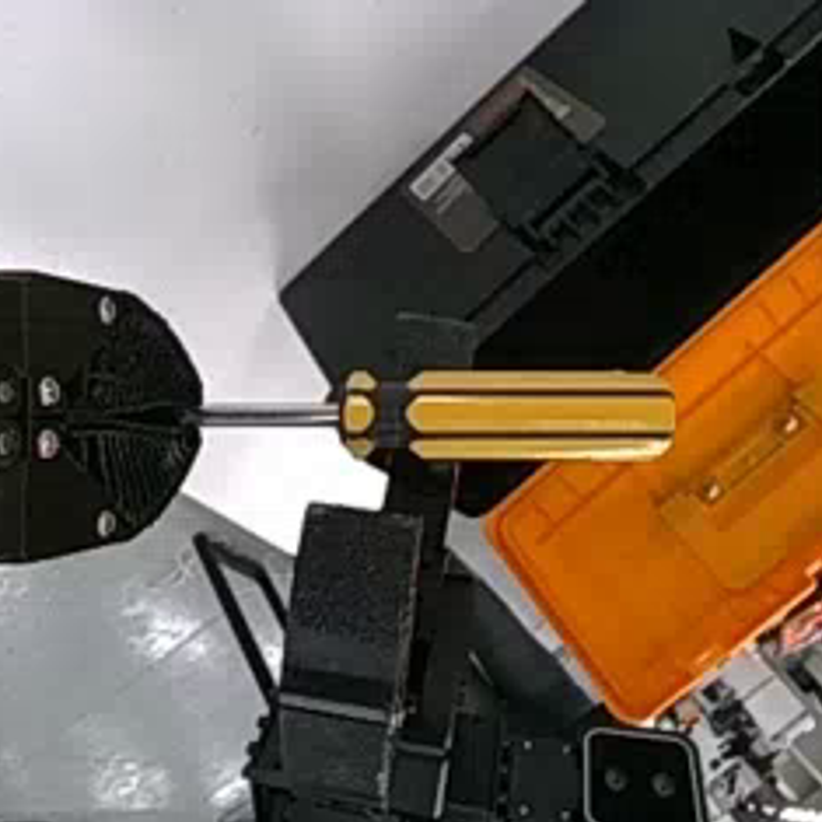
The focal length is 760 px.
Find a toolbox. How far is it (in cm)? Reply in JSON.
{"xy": [652, 159], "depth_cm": 39.4}
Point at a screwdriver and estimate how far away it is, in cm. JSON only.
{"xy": [459, 414], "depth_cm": 17.4}
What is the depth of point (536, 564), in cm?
57.7
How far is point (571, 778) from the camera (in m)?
0.299
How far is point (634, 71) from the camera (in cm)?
42.6
